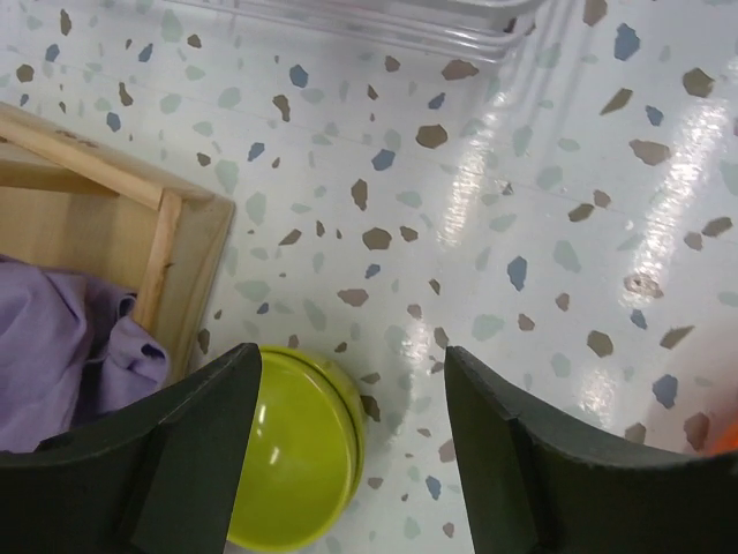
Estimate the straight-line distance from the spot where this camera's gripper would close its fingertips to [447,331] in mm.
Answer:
142

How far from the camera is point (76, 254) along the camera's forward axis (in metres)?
0.355

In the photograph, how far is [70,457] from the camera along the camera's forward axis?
61mm

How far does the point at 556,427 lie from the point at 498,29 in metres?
0.248

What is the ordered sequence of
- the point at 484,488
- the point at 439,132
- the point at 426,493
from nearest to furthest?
the point at 484,488 < the point at 439,132 < the point at 426,493

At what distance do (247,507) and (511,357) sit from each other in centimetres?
18.2

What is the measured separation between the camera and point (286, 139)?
0.301 m

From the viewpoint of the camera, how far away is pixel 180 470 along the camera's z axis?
0.087m

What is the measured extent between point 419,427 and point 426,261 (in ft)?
0.352

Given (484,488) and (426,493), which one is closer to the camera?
(484,488)

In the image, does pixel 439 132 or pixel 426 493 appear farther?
pixel 426 493

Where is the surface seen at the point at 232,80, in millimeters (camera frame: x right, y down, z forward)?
(-100, -139, 309)

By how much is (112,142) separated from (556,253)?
13.03 inches

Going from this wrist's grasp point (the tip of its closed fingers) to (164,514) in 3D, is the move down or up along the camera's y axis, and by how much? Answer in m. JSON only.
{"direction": "down", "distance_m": 0.018}

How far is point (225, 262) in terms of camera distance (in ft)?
1.056

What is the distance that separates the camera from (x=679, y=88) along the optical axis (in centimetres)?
23.4

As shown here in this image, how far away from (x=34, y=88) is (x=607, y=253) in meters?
0.444

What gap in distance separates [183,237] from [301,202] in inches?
3.05

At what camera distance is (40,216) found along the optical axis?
363 millimetres

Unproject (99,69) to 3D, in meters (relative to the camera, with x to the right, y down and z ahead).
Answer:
(-0.212, -0.162, 0.341)

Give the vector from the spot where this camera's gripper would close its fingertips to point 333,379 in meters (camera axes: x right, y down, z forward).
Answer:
(-0.016, 0.030, 0.102)

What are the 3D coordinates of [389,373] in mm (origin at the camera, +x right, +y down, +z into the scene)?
(8, 60, 293)

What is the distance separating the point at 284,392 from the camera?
27.9cm

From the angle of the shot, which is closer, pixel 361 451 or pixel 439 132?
pixel 361 451

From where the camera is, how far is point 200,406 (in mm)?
97

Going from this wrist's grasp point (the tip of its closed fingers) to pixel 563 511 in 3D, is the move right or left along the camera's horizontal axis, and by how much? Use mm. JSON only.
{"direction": "right", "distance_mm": 33}

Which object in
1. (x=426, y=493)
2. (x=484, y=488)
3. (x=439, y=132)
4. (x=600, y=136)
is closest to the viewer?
(x=484, y=488)
